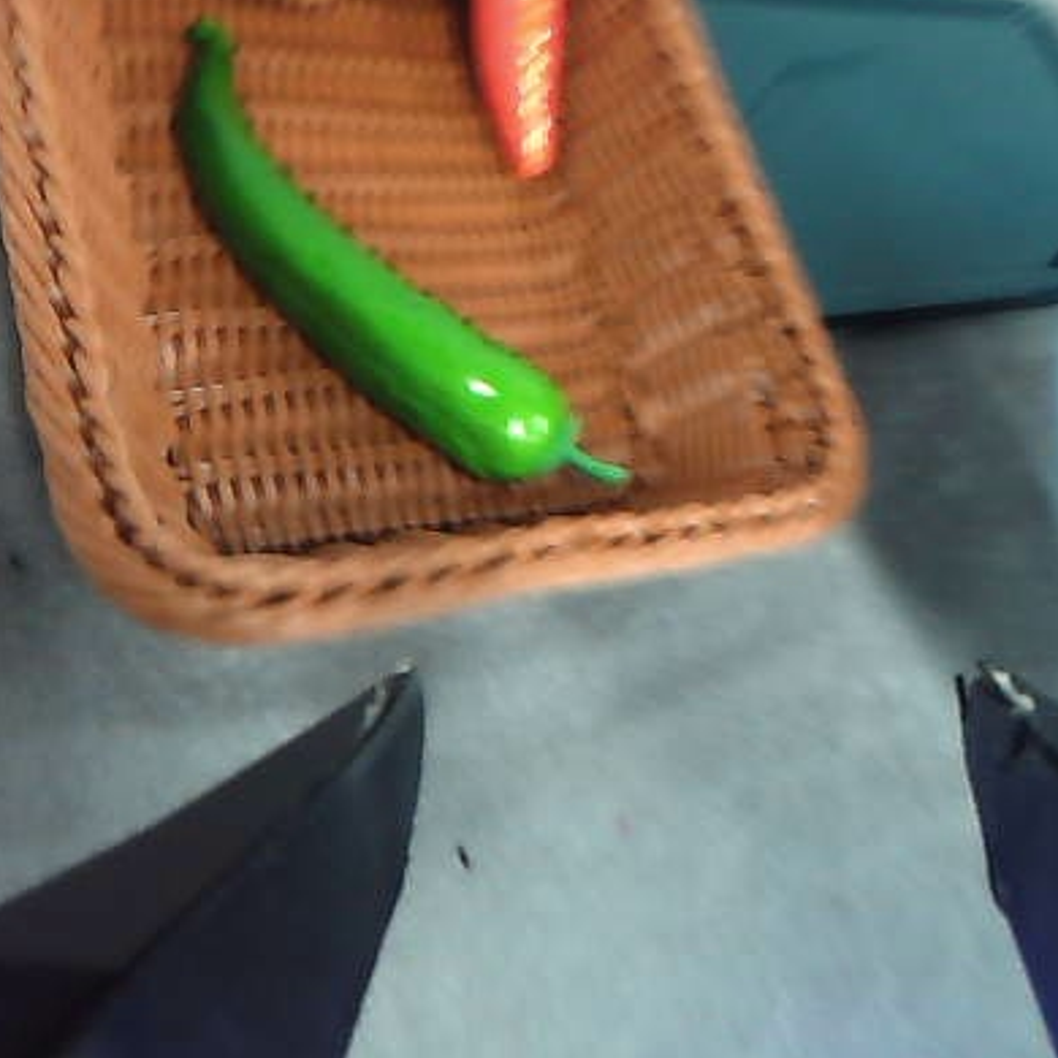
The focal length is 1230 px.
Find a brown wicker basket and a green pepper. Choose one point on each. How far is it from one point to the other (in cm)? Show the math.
Brown wicker basket: pixel (234, 495), depth: about 29.9 cm
Green pepper: pixel (500, 416), depth: about 30.5 cm
Offset in the image plane: about 6.6 cm
Depth offset = 30.5 - 29.9 = 0.6 cm
Total distance = sqrt(offset in the image plane^2 + depth offset^2) = sqrt(6.6^2 + 0.6^2) = 6.6 cm
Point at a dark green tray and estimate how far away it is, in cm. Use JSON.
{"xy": [945, 155], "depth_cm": 49.9}
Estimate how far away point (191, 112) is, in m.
0.325
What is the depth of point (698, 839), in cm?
32.4
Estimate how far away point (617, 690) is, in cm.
33.2
